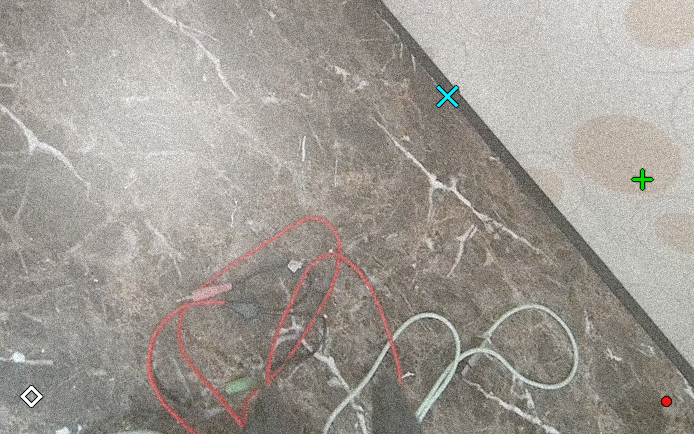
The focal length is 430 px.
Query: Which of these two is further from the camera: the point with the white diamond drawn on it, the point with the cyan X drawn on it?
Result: point with the cyan X drawn on it
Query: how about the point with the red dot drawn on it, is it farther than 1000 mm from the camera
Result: No.
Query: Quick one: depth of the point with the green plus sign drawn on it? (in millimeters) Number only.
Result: 492
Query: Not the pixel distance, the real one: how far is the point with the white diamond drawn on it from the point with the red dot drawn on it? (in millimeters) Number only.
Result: 687
